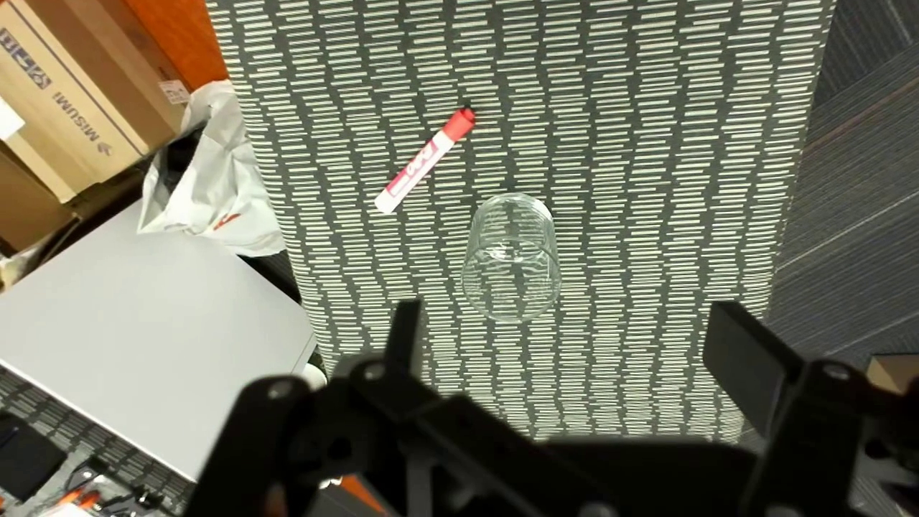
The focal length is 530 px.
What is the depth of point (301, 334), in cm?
122.3
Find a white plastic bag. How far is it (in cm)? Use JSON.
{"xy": [215, 180], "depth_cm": 86.9}
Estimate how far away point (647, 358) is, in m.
0.570
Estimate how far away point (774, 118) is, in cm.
42.8
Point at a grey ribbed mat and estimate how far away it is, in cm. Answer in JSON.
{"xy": [646, 143], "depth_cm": 44.6}
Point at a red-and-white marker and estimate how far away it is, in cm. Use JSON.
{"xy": [425, 161], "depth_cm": 45.1}
